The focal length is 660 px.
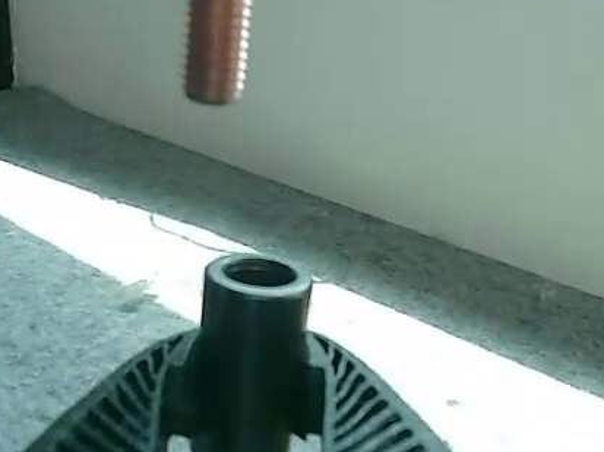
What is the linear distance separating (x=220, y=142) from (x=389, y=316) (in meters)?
0.282

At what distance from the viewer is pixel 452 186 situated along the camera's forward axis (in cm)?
50.6

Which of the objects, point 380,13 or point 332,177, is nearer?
point 380,13

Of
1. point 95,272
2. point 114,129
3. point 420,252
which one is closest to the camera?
point 95,272

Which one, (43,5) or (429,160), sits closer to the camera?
(429,160)

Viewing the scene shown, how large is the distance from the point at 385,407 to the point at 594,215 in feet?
1.311

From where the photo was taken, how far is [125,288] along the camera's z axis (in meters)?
0.408

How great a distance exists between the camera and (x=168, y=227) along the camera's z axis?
0.487 meters

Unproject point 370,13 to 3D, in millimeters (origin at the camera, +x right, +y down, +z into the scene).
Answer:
(52, -160, 500)

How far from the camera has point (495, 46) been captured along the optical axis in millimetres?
456

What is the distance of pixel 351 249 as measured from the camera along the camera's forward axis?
0.490 meters

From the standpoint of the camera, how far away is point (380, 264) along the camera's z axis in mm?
474

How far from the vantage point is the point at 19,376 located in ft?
1.071

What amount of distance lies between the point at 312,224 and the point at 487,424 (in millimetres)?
226

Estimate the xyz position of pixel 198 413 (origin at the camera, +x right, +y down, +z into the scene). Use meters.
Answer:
(-0.018, 0.033, 0.116)

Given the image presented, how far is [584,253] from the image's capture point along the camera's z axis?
467 millimetres

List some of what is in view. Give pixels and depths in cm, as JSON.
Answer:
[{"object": "sleeve", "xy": [249, 360], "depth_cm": 11.0}]

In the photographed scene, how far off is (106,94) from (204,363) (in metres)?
0.628
